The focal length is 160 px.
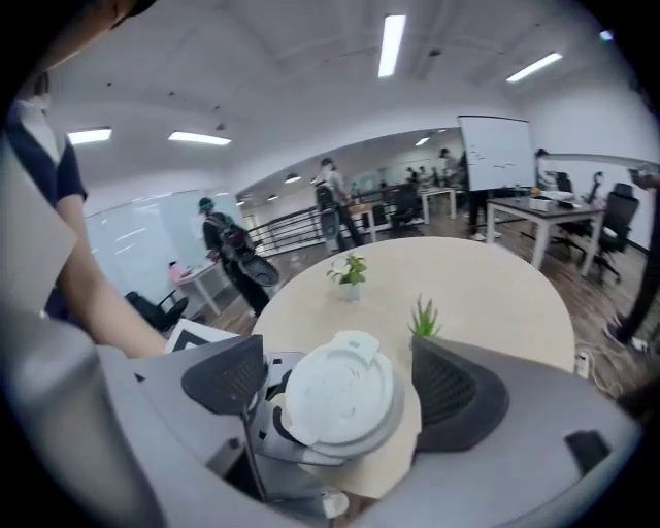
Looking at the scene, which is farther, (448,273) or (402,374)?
(448,273)

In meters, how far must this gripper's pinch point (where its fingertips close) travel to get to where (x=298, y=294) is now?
0.525

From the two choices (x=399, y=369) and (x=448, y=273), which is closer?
(x=399, y=369)

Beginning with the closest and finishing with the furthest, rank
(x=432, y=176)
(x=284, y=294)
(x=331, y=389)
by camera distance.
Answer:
1. (x=331, y=389)
2. (x=284, y=294)
3. (x=432, y=176)

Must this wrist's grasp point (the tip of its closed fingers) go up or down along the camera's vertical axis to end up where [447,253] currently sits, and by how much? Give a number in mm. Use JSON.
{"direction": "up", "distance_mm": 88}

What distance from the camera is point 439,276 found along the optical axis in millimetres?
461

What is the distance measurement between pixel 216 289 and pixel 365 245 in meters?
3.430

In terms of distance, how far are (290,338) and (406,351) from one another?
0.296 m

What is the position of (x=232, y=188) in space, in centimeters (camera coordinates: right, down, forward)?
(-278.6, -203.0, 365.2)

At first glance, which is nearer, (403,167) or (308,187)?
(403,167)

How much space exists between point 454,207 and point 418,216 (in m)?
1.185

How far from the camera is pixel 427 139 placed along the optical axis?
9.806ft

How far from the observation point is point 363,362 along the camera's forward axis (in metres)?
0.088

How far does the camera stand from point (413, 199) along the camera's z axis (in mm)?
2775

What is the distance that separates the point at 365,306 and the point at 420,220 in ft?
11.729

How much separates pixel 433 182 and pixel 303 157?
3.348m

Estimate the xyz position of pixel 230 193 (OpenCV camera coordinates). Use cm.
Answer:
(-279.7, -185.6, 360.6)

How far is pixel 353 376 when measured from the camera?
0.271ft

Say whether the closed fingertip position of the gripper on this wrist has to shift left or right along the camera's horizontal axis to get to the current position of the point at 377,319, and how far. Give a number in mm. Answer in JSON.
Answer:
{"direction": "right", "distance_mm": 123}

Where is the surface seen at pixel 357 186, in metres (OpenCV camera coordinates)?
(0.656, -2.047, 3.970)

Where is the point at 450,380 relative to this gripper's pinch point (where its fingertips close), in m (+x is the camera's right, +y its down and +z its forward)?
(0.054, -0.005, -0.062)

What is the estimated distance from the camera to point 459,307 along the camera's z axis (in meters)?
0.324

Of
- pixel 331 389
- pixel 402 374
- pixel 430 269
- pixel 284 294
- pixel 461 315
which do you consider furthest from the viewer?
pixel 284 294

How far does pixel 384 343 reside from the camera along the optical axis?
31.0cm

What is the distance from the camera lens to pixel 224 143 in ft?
7.517

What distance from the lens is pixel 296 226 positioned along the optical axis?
13.691 feet

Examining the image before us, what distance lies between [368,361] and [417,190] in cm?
348.6
